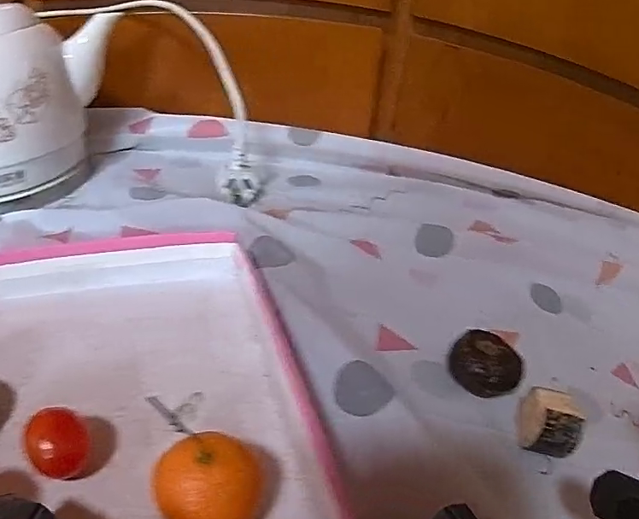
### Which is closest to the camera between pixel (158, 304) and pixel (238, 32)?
pixel (158, 304)

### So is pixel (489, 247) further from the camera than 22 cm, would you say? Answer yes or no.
yes

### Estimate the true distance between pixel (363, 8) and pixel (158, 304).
approximately 36.0 cm

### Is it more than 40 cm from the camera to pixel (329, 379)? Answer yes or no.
no

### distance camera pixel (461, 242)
approximately 39.0 cm

